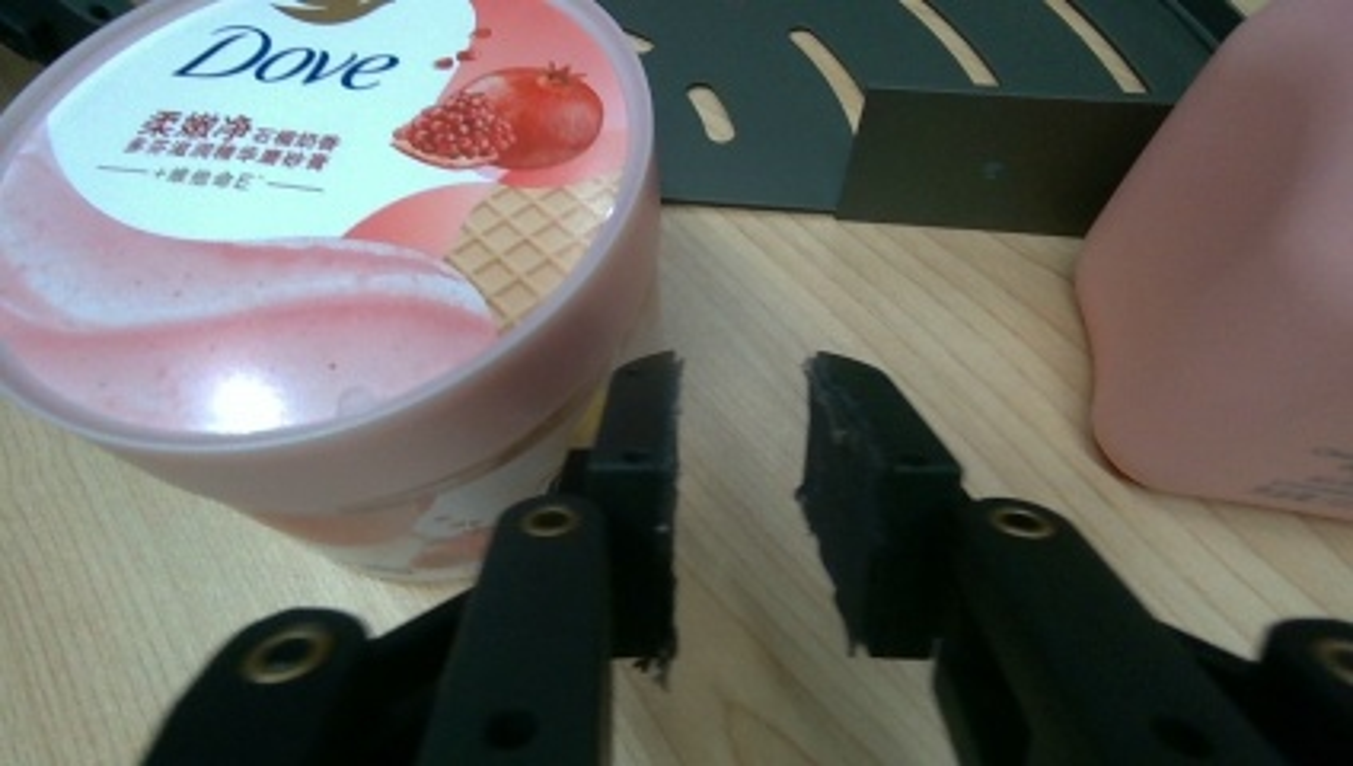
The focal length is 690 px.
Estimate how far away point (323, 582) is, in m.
0.137
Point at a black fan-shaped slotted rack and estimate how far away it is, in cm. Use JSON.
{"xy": [971, 154], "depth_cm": 15.4}
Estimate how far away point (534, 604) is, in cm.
6.1
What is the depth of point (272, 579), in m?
0.138
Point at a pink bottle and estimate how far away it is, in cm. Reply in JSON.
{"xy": [1214, 279], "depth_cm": 10.6}
